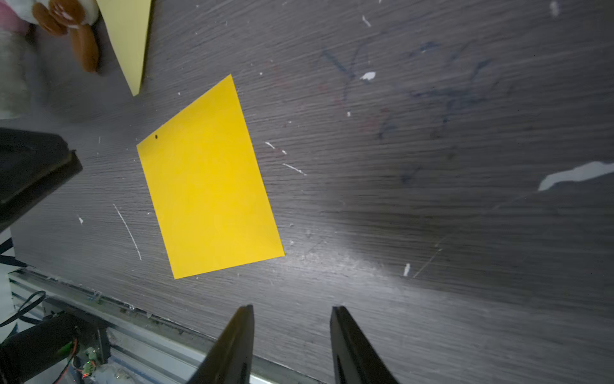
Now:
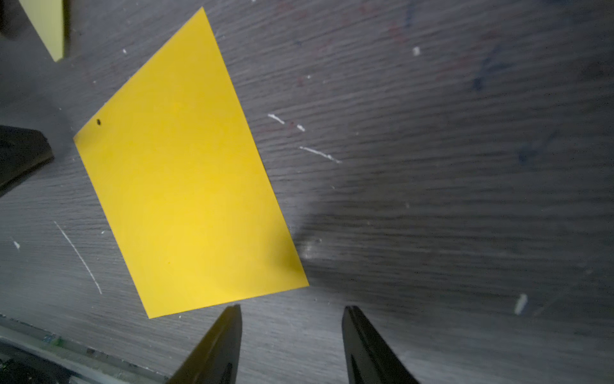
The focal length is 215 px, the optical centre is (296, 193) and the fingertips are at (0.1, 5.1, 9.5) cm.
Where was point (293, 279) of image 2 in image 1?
[275, 251]
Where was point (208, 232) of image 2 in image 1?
[222, 216]
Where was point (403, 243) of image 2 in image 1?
[341, 228]
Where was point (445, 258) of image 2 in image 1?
[365, 239]
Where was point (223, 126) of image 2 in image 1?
[237, 147]
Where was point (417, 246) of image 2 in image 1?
[349, 231]
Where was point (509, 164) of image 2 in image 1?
[397, 183]
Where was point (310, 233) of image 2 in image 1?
[287, 220]
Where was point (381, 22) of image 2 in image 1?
[330, 96]
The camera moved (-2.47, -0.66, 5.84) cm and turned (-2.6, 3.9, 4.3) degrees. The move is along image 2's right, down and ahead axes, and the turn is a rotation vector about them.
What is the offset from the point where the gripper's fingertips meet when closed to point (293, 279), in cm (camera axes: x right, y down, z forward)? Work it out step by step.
Match in image 1: (275, 251)
Lens distortion: small
Without the rotation = (275, 251) rotated by (2.6, -3.9, -4.3) degrees = (264, 243)
Shift in y = 243 - 279 = -36 px
Pixels from centre = 243 - 193 = 50 px
Depth = (focal length * move down - pixels from centre * move ahead) / shift = (215 * (-0.66) - 50 * 5.84) / (-36) = (-141.9 - 292) / (-36) = -433.9 / (-36) = 12.1 cm
Right of the camera ≈ -0.1 cm
Down from the camera ≈ 4.5 cm
Offset = (right, down, depth) - fingertips = (-0.1, 4.5, 12.1) - (0.1, 5.1, 9.5) = (-0.2, -0.6, 2.6) cm
Between the fingers? no
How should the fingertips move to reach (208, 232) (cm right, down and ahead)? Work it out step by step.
Match in image 1: (222, 216)
Lens distortion: small
Without the rotation = (222, 216) rotated by (2.6, -3.9, -4.3) degrees = (207, 213)
Shift in y = 213 - 232 = -19 px
Pixels from centre = 213 - 193 = 20 px
Depth = (focal length * move down - pixels from centre * move ahead) / shift = (215 * (-0.66) - 20 * 5.84) / (-19) = (-141.9 - 116.8) / (-19) = -258.7 / (-19) = 13.6 cm
Right of the camera ≈ -5.5 cm
Down from the camera ≈ 2.3 cm
Offset = (right, down, depth) - fingertips = (-5.5, 2.3, 13.6) - (0.1, 5.1, 9.5) = (-5.6, -2.8, 4.1) cm
Between the fingers? no
